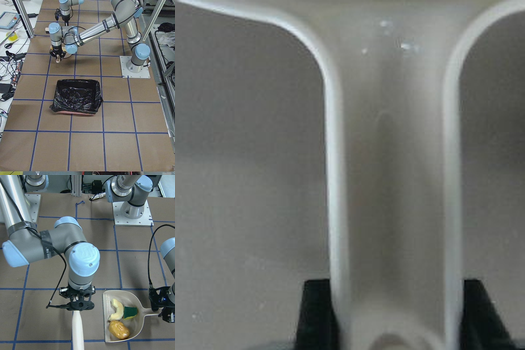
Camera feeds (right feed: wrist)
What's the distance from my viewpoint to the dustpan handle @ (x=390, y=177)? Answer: about 0.16 meters
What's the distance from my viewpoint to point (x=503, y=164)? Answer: about 0.22 meters
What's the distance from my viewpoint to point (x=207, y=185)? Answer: about 0.22 meters
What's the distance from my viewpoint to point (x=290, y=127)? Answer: about 0.22 meters
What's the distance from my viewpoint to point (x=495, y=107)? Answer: about 0.21 meters
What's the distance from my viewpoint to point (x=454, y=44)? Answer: about 0.14 meters
